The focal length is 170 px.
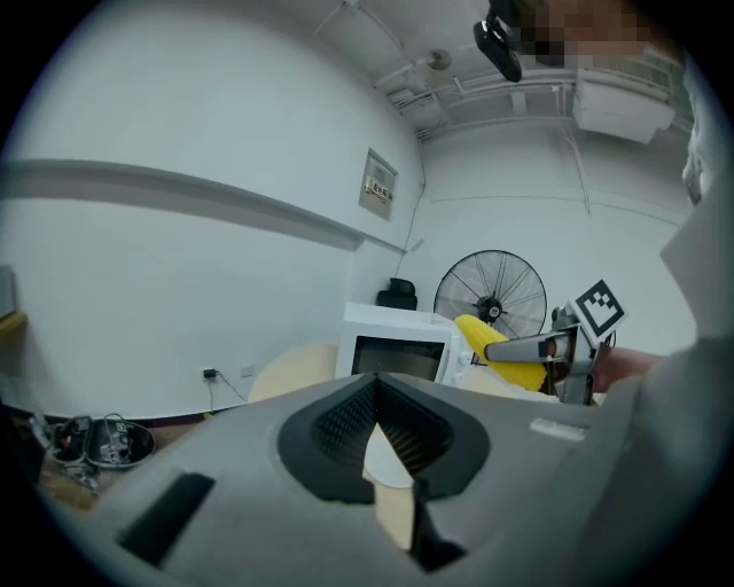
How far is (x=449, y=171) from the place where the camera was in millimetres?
1689

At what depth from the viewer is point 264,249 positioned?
0.97 m

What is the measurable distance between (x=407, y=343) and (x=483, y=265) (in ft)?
3.06

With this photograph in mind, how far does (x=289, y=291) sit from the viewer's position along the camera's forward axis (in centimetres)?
114.9

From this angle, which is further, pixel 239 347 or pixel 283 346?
pixel 283 346

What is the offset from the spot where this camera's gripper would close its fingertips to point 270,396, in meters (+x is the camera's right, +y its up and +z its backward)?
(-0.296, -0.250, -0.300)

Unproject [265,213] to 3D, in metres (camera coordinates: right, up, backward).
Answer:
(-0.657, 0.483, -0.932)

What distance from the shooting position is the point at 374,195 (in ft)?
4.68

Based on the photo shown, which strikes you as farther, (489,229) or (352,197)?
(489,229)

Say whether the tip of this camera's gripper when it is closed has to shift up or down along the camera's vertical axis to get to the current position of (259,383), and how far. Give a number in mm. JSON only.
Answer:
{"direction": "down", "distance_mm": 238}

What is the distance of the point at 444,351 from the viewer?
0.49 m

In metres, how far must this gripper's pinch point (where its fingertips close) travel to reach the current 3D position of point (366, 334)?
0.35

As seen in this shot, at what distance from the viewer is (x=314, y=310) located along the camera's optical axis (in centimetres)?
132.9

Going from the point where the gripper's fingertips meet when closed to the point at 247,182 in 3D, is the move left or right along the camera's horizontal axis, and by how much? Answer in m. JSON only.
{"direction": "left", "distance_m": 0.645}

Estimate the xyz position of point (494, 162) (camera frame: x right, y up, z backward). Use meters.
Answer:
(1.334, 1.385, -1.358)

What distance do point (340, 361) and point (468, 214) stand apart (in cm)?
186.3

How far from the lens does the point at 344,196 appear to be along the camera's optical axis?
3.838 feet

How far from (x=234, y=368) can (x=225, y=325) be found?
0.31 meters

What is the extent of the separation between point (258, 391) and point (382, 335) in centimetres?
40.5

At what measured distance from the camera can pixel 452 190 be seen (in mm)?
1677

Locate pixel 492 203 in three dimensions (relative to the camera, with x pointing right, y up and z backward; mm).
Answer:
(1228, 881, -1420)

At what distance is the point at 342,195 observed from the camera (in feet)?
3.79

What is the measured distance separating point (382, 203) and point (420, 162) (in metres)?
1.01

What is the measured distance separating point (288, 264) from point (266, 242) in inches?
8.13

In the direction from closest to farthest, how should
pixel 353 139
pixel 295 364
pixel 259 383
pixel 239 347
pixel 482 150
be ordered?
1. pixel 259 383
2. pixel 295 364
3. pixel 239 347
4. pixel 353 139
5. pixel 482 150

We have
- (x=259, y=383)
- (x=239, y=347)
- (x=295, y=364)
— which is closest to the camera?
(x=259, y=383)

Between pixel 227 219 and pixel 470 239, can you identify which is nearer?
pixel 227 219
